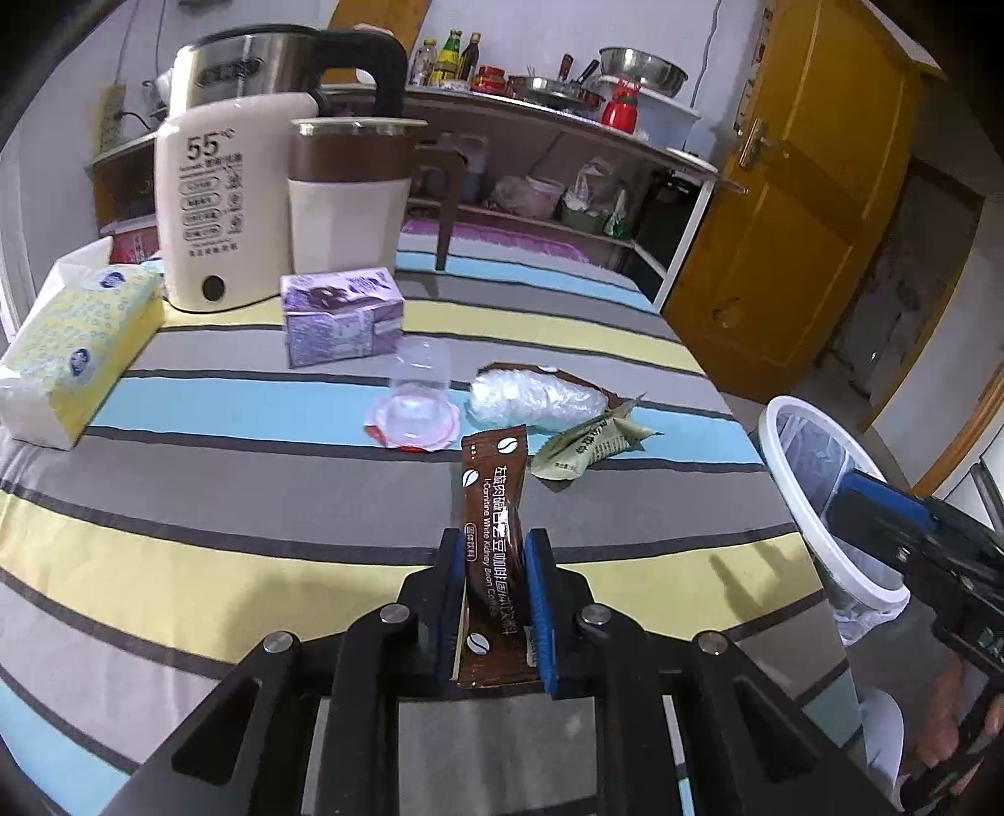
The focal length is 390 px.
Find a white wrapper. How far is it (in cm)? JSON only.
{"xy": [507, 398], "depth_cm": 18.2}
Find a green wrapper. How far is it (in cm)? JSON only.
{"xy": [608, 434], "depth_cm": 18.5}
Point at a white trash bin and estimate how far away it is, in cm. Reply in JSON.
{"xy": [807, 451], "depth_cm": 34.6}
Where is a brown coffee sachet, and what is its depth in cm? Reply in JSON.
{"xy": [496, 655], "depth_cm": 9.9}
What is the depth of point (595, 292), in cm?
36.4
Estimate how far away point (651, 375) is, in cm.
27.6
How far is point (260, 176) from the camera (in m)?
0.172
